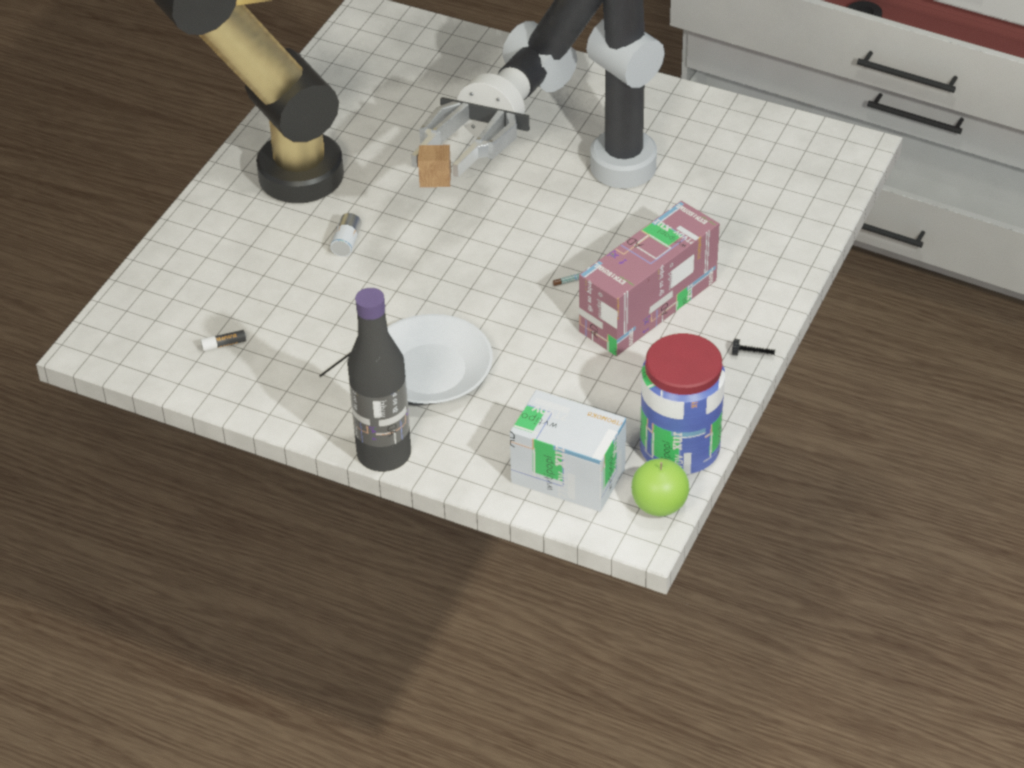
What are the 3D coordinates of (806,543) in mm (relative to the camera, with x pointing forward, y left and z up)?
(3613, -464, -251)

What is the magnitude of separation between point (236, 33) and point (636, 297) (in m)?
0.538

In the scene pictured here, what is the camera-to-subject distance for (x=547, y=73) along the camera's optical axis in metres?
2.731

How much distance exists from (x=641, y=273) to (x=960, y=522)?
1.275 m

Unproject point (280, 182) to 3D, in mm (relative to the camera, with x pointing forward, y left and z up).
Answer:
(2757, 278, 242)

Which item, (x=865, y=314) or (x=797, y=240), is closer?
(x=797, y=240)

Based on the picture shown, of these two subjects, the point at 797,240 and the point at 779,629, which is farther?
the point at 779,629

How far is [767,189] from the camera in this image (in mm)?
2778

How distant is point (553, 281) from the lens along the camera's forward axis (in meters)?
2.663

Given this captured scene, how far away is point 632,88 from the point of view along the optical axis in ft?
8.837

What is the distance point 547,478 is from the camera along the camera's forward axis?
7.950 ft

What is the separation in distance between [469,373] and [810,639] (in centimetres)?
112.1

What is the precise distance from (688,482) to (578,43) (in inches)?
88.76

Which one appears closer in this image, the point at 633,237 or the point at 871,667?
the point at 633,237

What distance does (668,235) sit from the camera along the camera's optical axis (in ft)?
8.495

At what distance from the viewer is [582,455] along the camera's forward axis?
7.783 ft

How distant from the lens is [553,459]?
7.865ft
